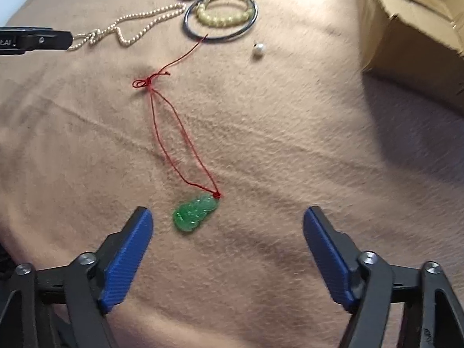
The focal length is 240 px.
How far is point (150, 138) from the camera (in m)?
0.167
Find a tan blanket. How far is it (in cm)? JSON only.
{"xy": [229, 306], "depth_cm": 12.1}
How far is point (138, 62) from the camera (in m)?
0.196
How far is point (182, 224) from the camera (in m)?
0.142
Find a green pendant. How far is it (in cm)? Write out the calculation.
Position in the image: (190, 214)
Endpoints: (176, 227), (211, 194)
Size in the image = √((211 − 176)² + (227 − 194)²) = 48 px
Real size ≈ 3.0 cm
Depth = focal length × real size / size in the image = 240 × 3.0 / 48 = 15.0 cm
